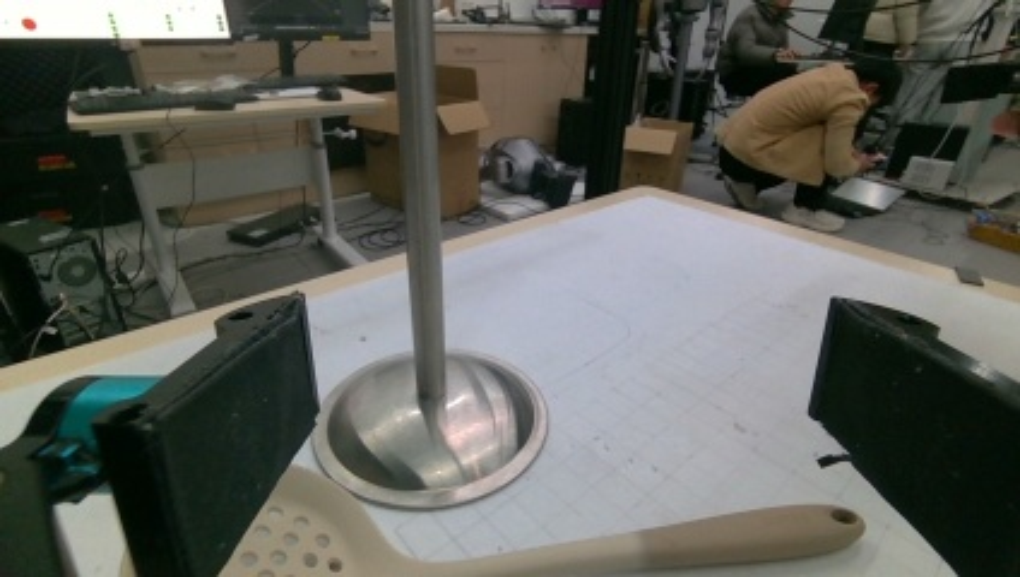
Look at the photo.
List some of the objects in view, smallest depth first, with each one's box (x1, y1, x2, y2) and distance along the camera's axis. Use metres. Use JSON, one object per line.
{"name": "beige slotted spatula", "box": [221, 466, 864, 577], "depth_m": 0.246}
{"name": "metal ladle", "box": [313, 0, 548, 507], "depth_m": 0.321}
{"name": "white desk", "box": [0, 190, 1020, 577], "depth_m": 0.429}
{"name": "black keyboard", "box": [70, 89, 257, 115], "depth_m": 1.311}
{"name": "black computer tower", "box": [0, 219, 125, 361], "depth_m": 1.333}
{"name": "black keyboard", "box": [243, 75, 349, 91], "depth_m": 1.693}
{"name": "white desk", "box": [67, 89, 382, 315], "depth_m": 1.766}
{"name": "cardboard box", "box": [351, 67, 488, 219], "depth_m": 2.262}
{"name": "cardboard box", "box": [967, 209, 1020, 252], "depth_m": 2.392}
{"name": "cardboard box", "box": [621, 118, 693, 192], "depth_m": 2.703}
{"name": "laptop", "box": [828, 178, 907, 216], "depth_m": 2.891}
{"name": "black computer tower", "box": [556, 99, 594, 168], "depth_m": 3.146}

